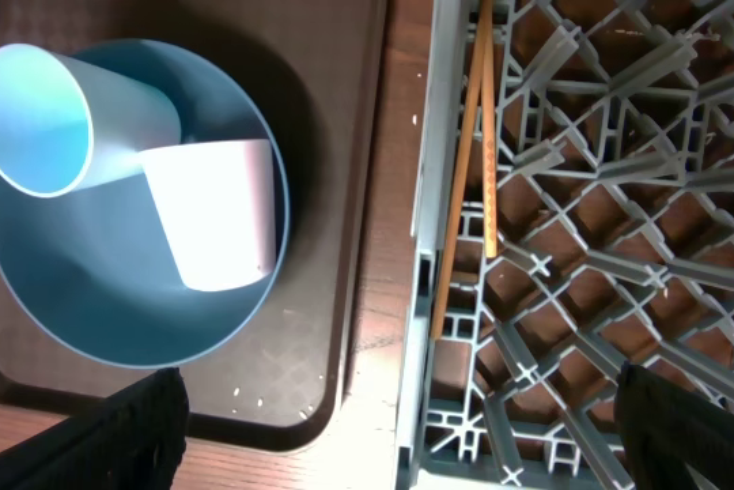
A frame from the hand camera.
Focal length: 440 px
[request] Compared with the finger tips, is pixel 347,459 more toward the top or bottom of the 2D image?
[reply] Bottom.
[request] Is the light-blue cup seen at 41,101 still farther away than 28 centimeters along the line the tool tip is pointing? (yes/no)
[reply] No.
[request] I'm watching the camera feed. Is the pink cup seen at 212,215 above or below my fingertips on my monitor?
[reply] Above.
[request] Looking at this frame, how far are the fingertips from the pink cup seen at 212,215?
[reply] 18.7 centimeters.
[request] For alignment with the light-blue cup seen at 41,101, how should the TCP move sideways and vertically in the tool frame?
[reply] 20.4 centimeters to the left / 4.1 centimeters up.
